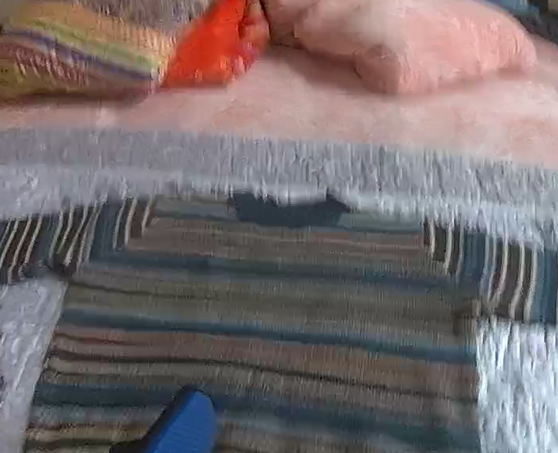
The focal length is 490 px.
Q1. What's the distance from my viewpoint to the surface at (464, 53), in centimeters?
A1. 100.2 centimeters

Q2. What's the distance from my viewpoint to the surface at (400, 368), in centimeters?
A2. 49.1 centimeters

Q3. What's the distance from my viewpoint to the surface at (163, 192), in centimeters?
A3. 78.2 centimeters

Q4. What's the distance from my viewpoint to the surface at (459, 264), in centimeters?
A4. 61.3 centimeters

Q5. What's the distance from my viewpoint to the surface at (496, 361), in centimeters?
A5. 50.6 centimeters

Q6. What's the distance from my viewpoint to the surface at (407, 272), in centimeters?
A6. 60.3 centimeters

